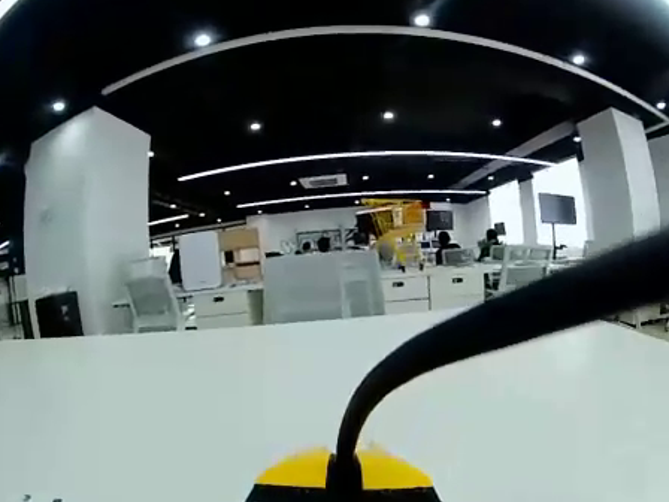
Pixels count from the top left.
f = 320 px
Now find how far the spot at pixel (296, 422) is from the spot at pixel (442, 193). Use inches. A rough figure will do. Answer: 211 inches
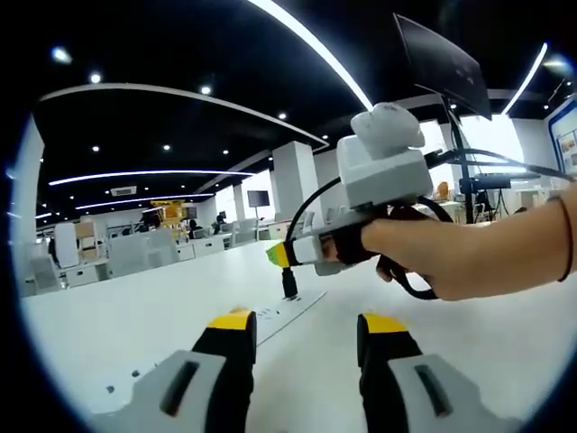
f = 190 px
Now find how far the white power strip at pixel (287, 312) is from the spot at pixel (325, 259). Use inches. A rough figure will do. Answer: 3 inches
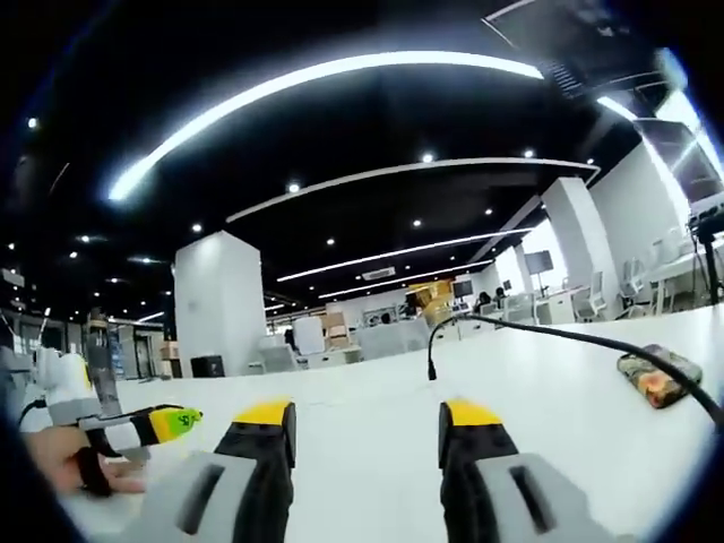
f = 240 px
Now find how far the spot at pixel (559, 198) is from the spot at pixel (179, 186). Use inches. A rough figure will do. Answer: 224 inches
